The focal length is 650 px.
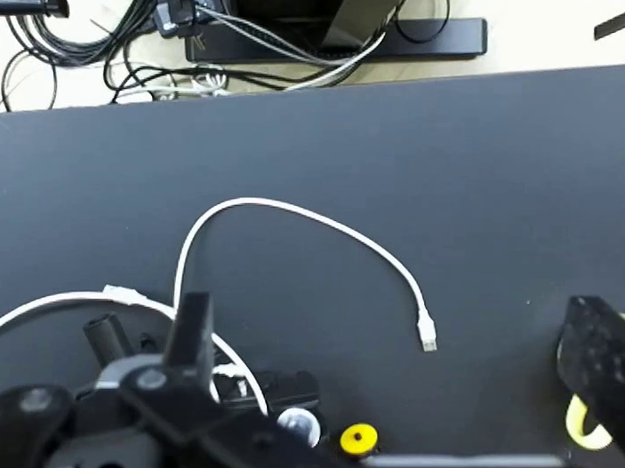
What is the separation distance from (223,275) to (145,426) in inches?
19.77

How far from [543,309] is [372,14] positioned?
54.0 cm

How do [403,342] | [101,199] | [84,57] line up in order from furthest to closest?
[84,57], [403,342], [101,199]

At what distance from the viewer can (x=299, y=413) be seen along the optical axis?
0.512 metres

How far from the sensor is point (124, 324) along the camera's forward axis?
58.9cm

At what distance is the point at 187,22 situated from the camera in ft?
2.002

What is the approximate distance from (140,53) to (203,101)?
2.692 ft

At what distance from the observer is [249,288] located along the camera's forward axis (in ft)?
1.993

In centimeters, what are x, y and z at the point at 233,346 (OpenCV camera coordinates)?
(-7.5, 10.7, 61.2)

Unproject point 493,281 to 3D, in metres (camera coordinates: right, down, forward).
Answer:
(0.170, 0.046, 0.627)

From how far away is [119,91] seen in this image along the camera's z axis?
1313 mm

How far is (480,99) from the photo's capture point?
0.611 meters

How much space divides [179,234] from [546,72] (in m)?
0.367

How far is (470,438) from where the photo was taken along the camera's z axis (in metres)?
0.640

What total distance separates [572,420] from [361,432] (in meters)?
0.196

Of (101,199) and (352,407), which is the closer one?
(101,199)

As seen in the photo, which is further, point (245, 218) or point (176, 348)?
point (245, 218)

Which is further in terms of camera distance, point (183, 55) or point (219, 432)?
point (183, 55)

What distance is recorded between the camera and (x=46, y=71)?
1.318 m

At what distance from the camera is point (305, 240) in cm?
60.8

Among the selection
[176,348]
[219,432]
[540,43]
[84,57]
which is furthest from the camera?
[540,43]

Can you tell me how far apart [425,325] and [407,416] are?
0.092 meters

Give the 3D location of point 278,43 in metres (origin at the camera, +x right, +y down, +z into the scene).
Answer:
(-0.065, -0.359, 1.231)
